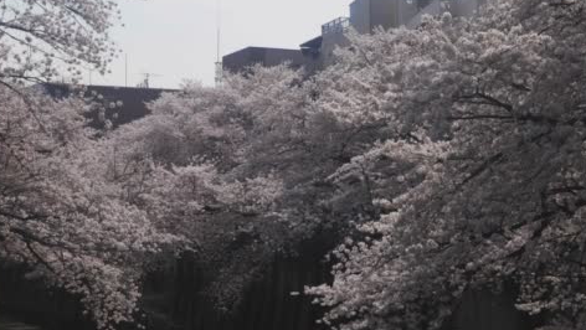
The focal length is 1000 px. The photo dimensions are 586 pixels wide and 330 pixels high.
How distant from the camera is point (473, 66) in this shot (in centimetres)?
955

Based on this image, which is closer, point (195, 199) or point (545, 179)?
point (545, 179)

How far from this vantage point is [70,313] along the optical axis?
146ft

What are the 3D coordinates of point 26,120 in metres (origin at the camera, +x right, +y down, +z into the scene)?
(-4.95, -0.82, 18.51)

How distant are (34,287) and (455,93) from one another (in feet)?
130

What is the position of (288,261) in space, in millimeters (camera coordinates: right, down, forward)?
(-120, 2653, 27571)

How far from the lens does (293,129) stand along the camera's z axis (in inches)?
1067

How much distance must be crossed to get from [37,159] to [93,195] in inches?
55.5

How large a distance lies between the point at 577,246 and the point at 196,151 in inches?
1130

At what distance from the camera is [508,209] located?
9501mm

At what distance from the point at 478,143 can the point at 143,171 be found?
2140 cm

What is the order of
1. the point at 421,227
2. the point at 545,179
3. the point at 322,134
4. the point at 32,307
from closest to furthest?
the point at 545,179 < the point at 421,227 < the point at 322,134 < the point at 32,307

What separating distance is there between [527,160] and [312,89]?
20970 mm

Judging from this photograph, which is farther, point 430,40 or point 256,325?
point 256,325

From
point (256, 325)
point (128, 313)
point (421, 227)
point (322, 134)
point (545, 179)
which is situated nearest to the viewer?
point (545, 179)

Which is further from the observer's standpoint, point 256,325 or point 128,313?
point 256,325

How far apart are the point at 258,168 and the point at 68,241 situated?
11980mm

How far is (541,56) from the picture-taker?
9288 millimetres

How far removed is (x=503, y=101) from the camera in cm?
965

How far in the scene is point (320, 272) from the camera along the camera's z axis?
82.2 feet

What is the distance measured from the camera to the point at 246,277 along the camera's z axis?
88.9ft

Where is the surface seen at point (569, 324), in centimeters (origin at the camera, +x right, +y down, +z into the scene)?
(267, 154, 970)

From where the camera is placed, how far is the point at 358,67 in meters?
29.5
